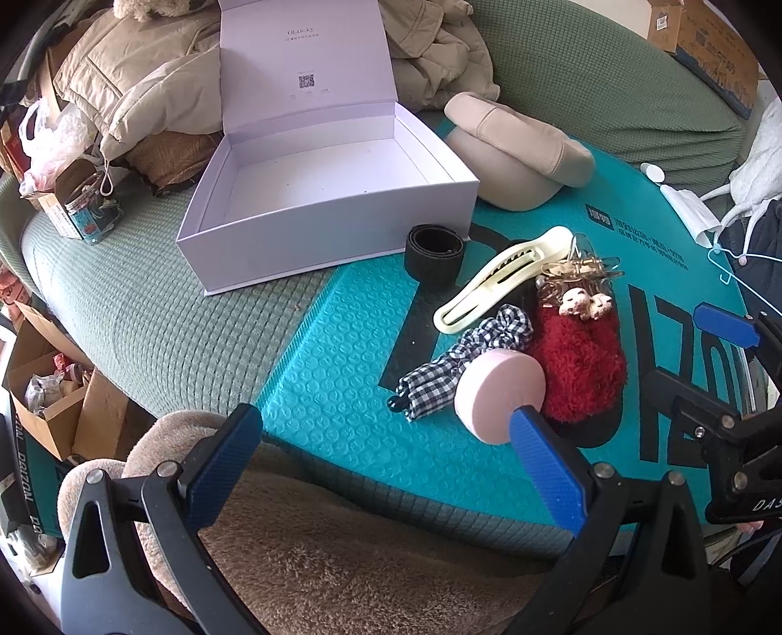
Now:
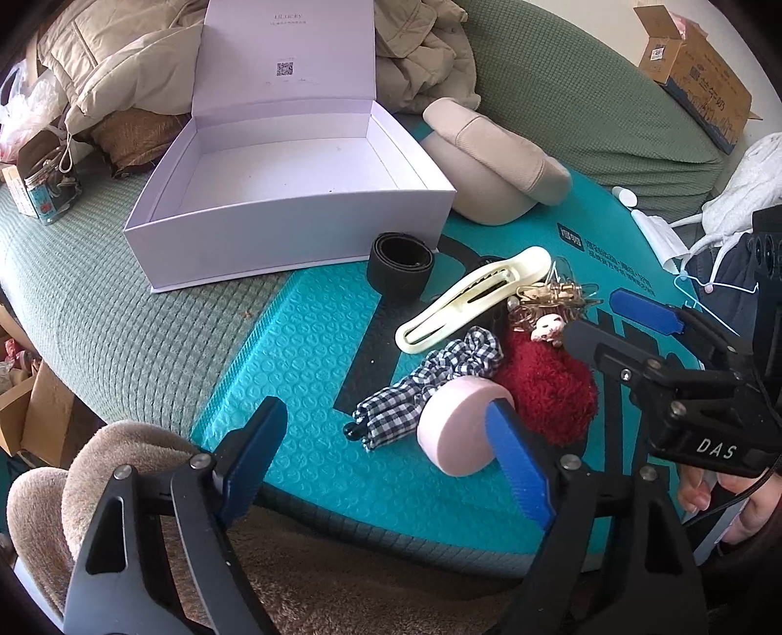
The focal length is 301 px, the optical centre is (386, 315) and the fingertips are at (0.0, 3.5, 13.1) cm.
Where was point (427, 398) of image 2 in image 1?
[462, 370]
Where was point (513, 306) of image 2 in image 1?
[541, 284]
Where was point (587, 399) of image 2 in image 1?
[613, 367]
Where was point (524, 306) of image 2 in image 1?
[550, 283]
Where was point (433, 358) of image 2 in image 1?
[468, 336]
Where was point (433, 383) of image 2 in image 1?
[468, 357]
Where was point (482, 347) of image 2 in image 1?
[512, 322]
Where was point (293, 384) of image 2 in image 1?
[341, 366]
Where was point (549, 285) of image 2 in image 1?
[571, 260]
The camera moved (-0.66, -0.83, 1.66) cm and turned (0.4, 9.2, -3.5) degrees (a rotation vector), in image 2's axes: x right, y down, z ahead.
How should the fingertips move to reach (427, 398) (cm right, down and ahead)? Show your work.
In image 1: (462, 370)
Lens distortion: small
Corrected for the turn = (462, 370) rotated by (-0.4, -9.2, 3.5) degrees = (409, 374)
Disparity in y = 374 − 398 = -24 px
Pixels from centre = 374 − 315 = 59 px
Depth = (focal length × move down − pixels from centre × move ahead) / disparity = (301 × (-0.83) − 59 × 1.66) / (-24) = (-249.83 − 97.94) / (-24) = -347.77 / (-24) = 14.5 cm
Right of the camera = (x − centre x) × depth / focal length = (427 − 386) × 14.5 / 301 = 2.0 cm
Down from the camera = (y − centre y) × depth / focal length = (398 − 315) × 14.5 / 301 = 4.0 cm
From the fingertips = (right, down, depth) − fingertips = (2.0, 4.0, 14.5) − (0.0, 3.5, 13.1) = (2.0, 0.5, 1.4) cm
Would the fingertips close on that exact spot? maybe
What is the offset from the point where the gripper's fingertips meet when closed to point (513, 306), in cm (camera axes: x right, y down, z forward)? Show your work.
In image 1: (541, 284)
Lens distortion: too large to triangulate
Depth by eye ≈ 17.8 cm
Right of the camera ≈ 8.0 cm
Down from the camera ≈ -0.6 cm
From the fingertips = (right, down, depth) − fingertips = (8.0, -0.6, 17.8) − (0.0, 3.5, 13.1) = (8.0, -4.1, 4.7) cm
Would the fingertips close on that exact spot? no
